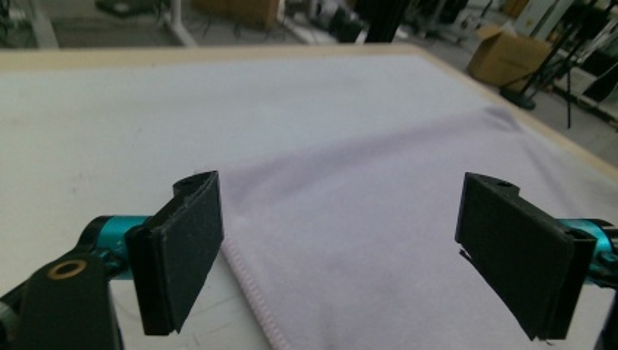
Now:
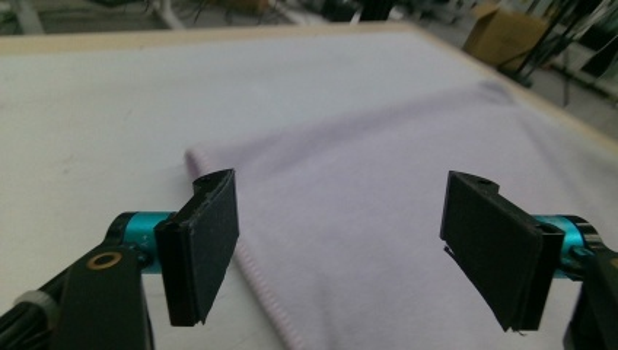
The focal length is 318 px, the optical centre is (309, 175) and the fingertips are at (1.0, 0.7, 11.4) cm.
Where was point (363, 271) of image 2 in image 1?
[368, 303]
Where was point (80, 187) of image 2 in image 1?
[88, 207]
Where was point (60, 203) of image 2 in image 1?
[67, 223]
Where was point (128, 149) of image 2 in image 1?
[137, 169]
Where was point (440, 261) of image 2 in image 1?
[446, 293]
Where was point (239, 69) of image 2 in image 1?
[248, 89]
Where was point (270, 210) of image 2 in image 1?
[276, 236]
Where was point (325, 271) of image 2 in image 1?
[330, 301]
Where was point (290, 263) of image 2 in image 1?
[295, 292]
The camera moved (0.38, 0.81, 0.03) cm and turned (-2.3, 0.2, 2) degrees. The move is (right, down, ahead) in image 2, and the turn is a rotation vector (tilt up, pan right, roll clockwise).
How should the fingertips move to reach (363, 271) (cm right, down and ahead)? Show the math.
Same point in image 1: (368, 303)
Lens distortion: small
With the camera's turn undone = (368, 303) rotated by (2.3, -0.2, -2) degrees = (370, 286)
Parallax in y = 286 − 271 = 15 px
Pixels from centre = 286 − 175 = 111 px
Depth = (focal length × move down − pixels from centre × move ahead) / parallax = (318 × 0.81 − 111 × 0.03) / 15 = (257.58 − 3.33) / 15 = 254.25 / 15 = 16.9 cm
Right of the camera = (x − centre x) × depth / focal length = (363 − 309) × 16.9 / 318 = 2.9 cm
Down from the camera = (y − centre y) × depth / focal length = (271 − 175) × 16.9 / 318 = 5.1 cm
Offset = (right, down, depth) − fingertips = (2.9, 5.1, 16.9) − (1.0, 0.7, 11.4) = (1.9, 4.4, 5.5) cm
Between the fingers? no
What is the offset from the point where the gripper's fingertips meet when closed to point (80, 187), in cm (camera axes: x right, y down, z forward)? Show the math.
Same point in image 1: (88, 207)
Lens distortion: small
With the camera's turn undone = (88, 207) rotated by (2.3, -0.2, -2) degrees = (88, 202)
Parallax in y = 202 − 187 = 15 px
Pixels from centre = 202 − 175 = 27 px
Depth = (focal length × move down − pixels from centre × move ahead) / parallax = (318 × 0.81 − 27 × 0.03) / 15 = (257.58 − 0.81) / 15 = 256.77 / 15 = 17.1 cm
Right of the camera = (x − centre x) × depth / focal length = (80 − 309) × 17.1 / 318 = -12.3 cm
Down from the camera = (y − centre y) × depth / focal length = (187 − 175) × 17.1 / 318 = 0.6 cm
Offset = (right, down, depth) − fingertips = (-12.3, 0.6, 17.1) − (1.0, 0.7, 11.4) = (-13.3, -0.1, 5.7) cm
Between the fingers? no
